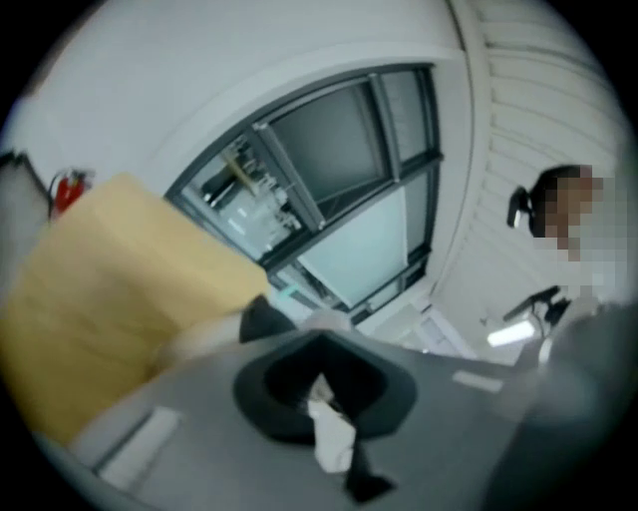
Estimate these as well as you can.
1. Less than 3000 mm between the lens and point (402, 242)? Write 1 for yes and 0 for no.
1
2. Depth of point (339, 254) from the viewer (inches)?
60.8 in
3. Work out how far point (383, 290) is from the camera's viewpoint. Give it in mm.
2354 mm
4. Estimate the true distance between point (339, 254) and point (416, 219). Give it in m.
1.212 m
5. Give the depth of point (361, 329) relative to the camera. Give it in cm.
261.2 cm
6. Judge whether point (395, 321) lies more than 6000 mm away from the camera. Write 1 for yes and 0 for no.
0
